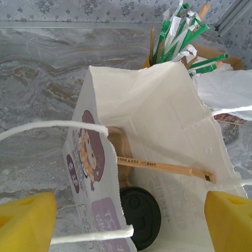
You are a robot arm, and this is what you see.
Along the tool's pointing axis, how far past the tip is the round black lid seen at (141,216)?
About 5.5 inches, forward only.
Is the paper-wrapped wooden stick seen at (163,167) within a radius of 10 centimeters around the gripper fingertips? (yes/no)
no
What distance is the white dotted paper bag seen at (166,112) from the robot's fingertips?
7.6 inches.
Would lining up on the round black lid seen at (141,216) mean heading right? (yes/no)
yes
